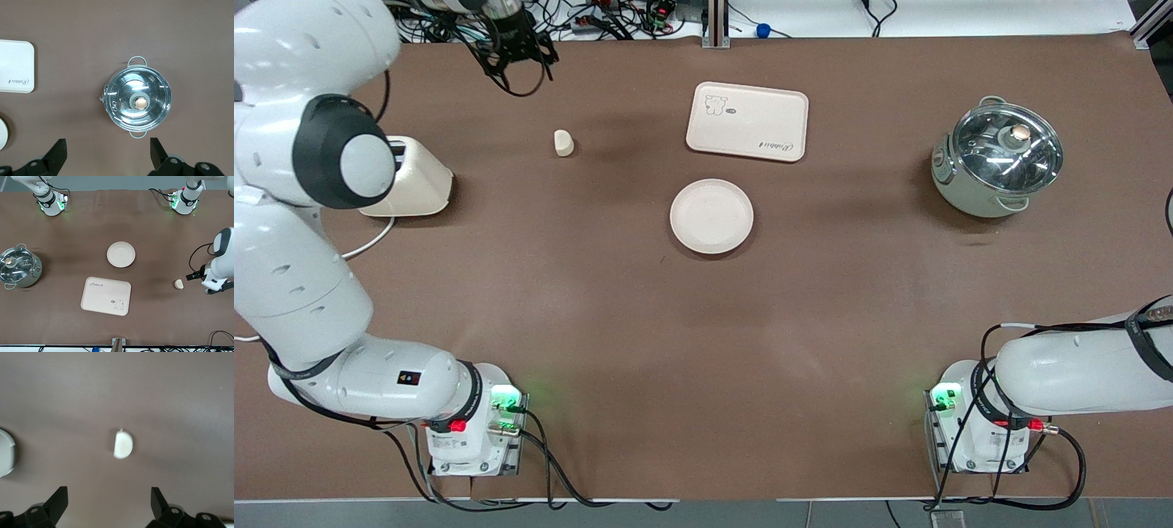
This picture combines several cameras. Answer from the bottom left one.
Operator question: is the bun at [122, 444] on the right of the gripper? yes
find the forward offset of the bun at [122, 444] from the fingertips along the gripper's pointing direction approximately 16.7 centimetres
